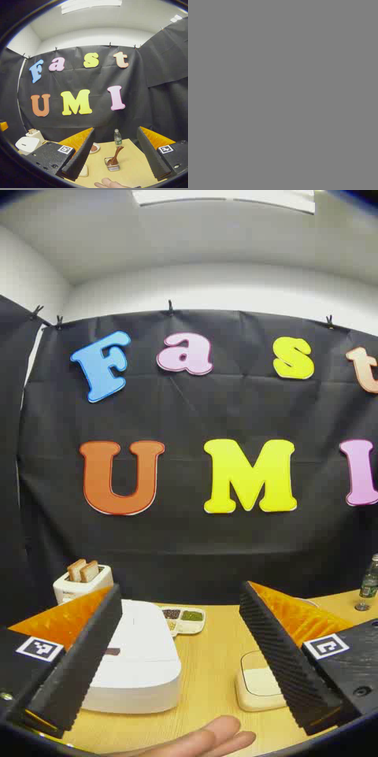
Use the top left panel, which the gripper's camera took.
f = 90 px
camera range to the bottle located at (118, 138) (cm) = 56
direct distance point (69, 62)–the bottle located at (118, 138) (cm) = 109
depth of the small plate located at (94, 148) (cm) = 62
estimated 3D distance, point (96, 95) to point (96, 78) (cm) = 23
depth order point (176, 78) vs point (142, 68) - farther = point (142, 68)
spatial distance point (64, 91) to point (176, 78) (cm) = 118
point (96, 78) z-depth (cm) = 97
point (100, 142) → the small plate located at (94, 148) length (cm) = 22
